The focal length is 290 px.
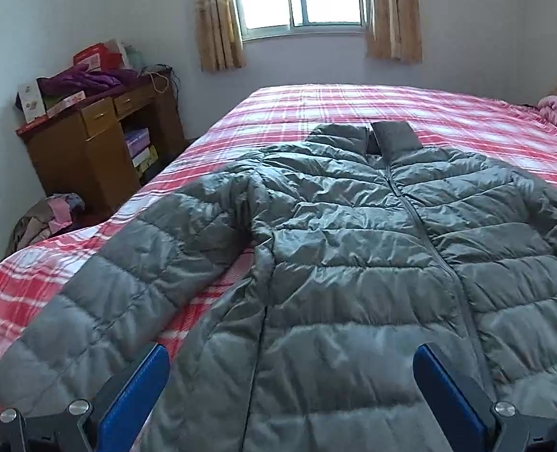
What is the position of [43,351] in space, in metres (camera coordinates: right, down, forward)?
(-0.200, 0.096, 0.176)

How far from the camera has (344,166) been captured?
0.38 metres

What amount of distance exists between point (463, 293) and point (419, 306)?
4.4 cm

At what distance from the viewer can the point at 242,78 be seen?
6.550ft

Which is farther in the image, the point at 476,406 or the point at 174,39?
the point at 174,39

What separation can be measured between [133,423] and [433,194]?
0.37 meters

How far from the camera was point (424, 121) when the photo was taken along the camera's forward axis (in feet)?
2.25

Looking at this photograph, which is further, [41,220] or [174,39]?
[174,39]

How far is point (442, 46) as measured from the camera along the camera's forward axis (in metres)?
1.59

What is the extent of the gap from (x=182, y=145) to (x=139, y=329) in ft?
7.38

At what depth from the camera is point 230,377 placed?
16.5 centimetres

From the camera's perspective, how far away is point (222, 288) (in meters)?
0.26

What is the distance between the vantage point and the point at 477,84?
166.8 cm

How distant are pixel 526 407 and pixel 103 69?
2322 mm

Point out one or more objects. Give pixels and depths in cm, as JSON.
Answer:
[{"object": "wooden desk", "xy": [95, 146], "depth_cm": 130.7}, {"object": "grey quilted puffer jacket", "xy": [359, 274], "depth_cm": 21.9}]

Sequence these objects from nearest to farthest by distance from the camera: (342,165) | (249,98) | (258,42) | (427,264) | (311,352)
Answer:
1. (311,352)
2. (427,264)
3. (342,165)
4. (249,98)
5. (258,42)

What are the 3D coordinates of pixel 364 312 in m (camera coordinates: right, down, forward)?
(0.060, 0.059, 0.195)

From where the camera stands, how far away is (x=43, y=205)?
121.8 cm
